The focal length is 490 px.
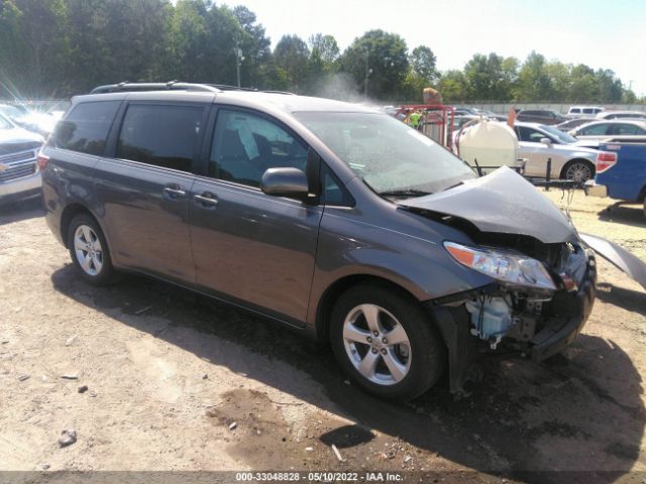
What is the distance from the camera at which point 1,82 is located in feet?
175

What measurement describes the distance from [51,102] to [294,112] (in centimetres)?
2568

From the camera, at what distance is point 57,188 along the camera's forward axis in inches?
190

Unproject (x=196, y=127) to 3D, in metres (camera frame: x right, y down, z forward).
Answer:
(-0.98, -0.88, 3.82)

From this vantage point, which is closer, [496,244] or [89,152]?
[496,244]

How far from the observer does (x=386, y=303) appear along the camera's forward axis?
289 centimetres

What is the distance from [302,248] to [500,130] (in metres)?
5.70

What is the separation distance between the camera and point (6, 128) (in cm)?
891

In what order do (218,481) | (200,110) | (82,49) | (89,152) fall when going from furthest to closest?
(82,49) → (89,152) → (200,110) → (218,481)

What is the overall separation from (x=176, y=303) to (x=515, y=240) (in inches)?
120

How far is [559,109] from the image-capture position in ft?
192

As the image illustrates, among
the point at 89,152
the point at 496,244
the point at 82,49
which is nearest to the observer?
the point at 496,244

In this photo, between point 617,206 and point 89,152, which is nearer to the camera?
point 89,152

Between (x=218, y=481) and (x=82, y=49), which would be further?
(x=82, y=49)

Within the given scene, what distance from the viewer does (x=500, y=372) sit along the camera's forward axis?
3480 mm

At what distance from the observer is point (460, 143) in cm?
805

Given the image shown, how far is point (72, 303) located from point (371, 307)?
304 cm

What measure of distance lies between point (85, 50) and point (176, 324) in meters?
62.8

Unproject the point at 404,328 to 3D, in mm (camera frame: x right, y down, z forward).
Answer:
(470, 499, 2861)

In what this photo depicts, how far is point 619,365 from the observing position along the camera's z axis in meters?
3.59

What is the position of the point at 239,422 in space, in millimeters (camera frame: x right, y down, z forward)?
(-489, 1065, 2908)

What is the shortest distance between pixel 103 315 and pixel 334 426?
8.16 ft

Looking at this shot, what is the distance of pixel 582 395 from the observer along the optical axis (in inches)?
127
